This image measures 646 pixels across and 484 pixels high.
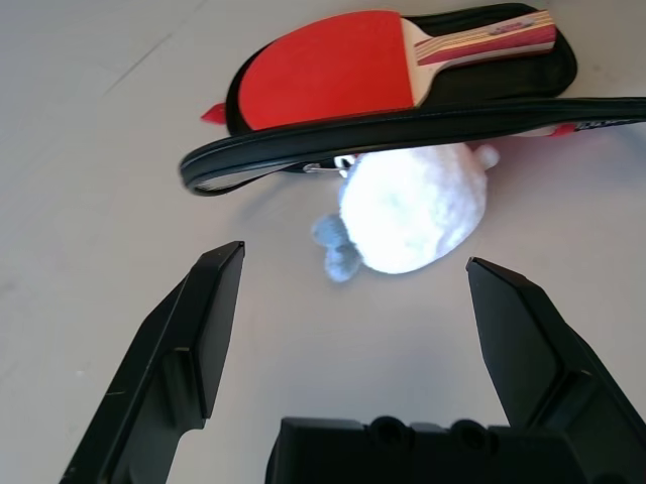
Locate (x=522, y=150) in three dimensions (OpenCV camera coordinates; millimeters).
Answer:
(140, -66, 279)

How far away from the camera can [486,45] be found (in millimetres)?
295

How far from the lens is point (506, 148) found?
0.281 metres

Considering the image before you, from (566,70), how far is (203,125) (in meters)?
0.281

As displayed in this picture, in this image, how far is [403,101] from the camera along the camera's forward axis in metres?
0.291

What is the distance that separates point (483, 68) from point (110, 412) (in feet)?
1.067

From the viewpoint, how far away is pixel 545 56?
291mm

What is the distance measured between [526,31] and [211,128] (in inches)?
9.90

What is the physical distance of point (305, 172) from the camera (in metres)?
0.292

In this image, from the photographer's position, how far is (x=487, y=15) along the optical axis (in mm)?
319

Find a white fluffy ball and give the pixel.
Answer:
(414, 207)

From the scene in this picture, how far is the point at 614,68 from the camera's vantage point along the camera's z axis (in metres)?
0.285

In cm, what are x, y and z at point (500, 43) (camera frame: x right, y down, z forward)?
(13.1, -14.9, 29.3)

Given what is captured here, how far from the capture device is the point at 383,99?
0.294 meters
